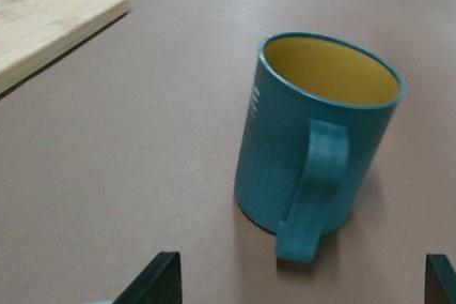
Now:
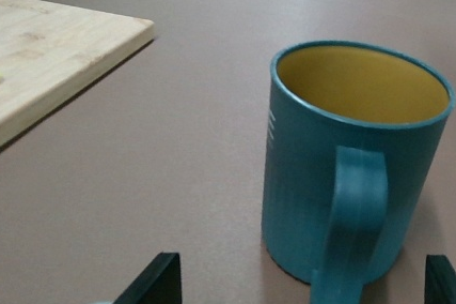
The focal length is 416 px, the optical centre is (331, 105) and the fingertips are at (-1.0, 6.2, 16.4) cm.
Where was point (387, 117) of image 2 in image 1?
[350, 99]
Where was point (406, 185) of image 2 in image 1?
[360, 155]
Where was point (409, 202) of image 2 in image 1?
[360, 171]
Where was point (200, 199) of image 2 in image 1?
[178, 161]
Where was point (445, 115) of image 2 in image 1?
[396, 101]
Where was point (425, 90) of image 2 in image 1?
[380, 80]
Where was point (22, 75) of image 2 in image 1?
[6, 35]
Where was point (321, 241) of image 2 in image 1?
[290, 196]
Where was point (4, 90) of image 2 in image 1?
out of view
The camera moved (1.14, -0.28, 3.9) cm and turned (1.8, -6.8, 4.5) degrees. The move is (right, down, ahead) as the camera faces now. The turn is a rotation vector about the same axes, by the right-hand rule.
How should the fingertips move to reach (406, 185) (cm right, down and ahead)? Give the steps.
Same point in image 1: (360, 155)
Lens distortion: small
With the camera's turn undone = (360, 155) rotated by (-1.8, 6.8, -4.5) degrees = (415, 165)
Shift in y = 165 - 185 = -20 px
Pixels from centre = 165 - 105 = 60 px
Depth = (focal length · move down - pixels from centre · move ahead) / shift = (416 · (-0.28) - 60 · 3.9) / (-20) = (-116.48 - 234) / (-20) = -350.48 / (-20) = 17.5 cm
Right of the camera = (x - centre x) · depth / focal length = (406 - 331) · 17.5 / 416 = 3.2 cm
Down from the camera = (y - centre y) · depth / focal length = (185 - 105) · 17.5 / 416 = 3.4 cm
Offset = (right, down, depth) - fingertips = (3.2, 3.4, 17.5) - (-1.0, 6.2, 16.4) = (4.2, -2.8, 1.1) cm
If I closed now, would that point be between the fingertips? no
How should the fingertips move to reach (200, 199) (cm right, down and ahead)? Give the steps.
Same point in image 1: (178, 161)
Lens distortion: small
With the camera's turn undone = (178, 161) rotated by (-1.8, 6.8, -4.5) degrees = (236, 182)
Shift in x = 236 - 200 = 36 px
Pixels from centre = 236 - 331 = -95 px
Depth = (focal length · move right - pixels from centre · move ahead) / shift = (416 · 1.14 - (-95) · 3.9) / 36 = (474.24 - (-370.5)) / 36 = 844.74 / 36 = 23.5 cm
Right of the camera = (x - centre x) · depth / focal length = (200 - 331) · 23.5 / 416 = -7.4 cm
Down from the camera = (y - centre y) · depth / focal length = (199 - 105) · 23.5 / 416 = 5.3 cm
Offset = (right, down, depth) - fingertips = (-7.4, 5.3, 23.5) - (-1.0, 6.2, 16.4) = (-6.4, -0.9, 7.1) cm
If I closed now, would that point be between the fingertips? no
